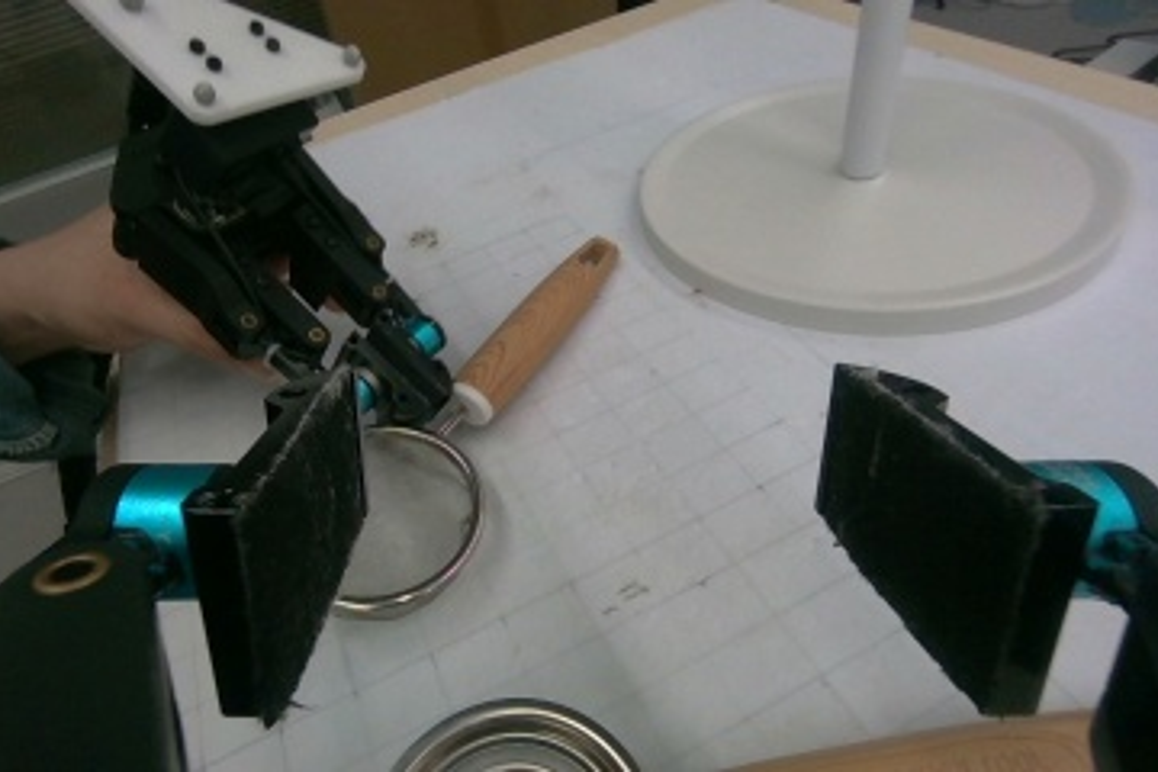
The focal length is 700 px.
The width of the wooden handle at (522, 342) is 1 inch.
